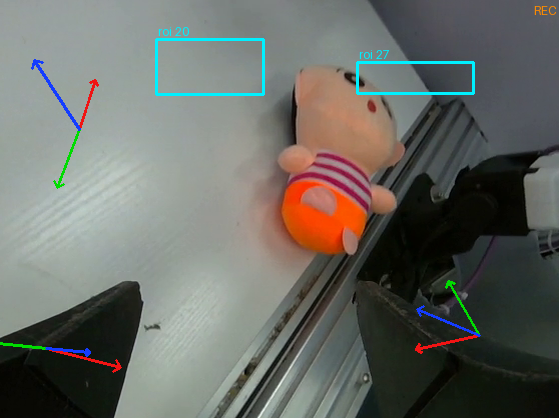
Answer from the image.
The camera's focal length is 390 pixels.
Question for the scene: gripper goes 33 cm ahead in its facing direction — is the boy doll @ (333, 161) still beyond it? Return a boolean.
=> False
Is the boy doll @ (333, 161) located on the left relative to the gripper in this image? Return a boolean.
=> False
